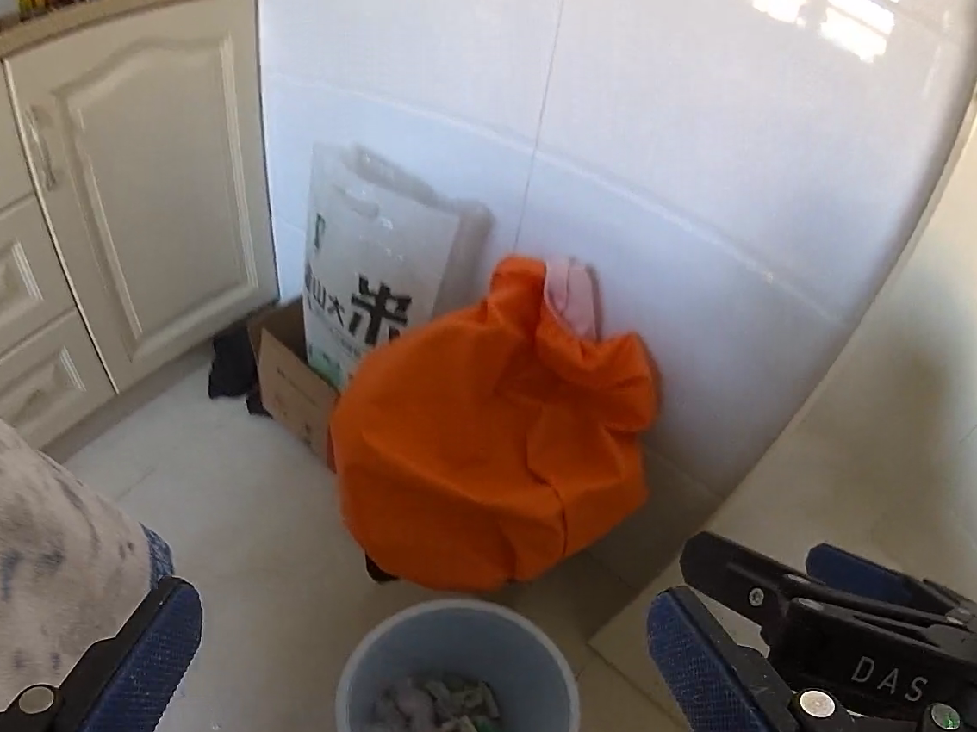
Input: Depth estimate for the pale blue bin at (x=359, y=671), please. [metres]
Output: Roughly 0.513 m from the viewpoint.
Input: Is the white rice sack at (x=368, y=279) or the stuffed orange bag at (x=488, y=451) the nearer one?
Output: The stuffed orange bag.
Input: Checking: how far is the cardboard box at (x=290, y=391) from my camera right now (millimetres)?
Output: It's about 888 mm away.
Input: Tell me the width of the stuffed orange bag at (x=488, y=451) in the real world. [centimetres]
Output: My estimate is 37.9 cm.
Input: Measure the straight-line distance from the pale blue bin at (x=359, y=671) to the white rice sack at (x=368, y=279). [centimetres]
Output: Around 46.3 cm, point to point.
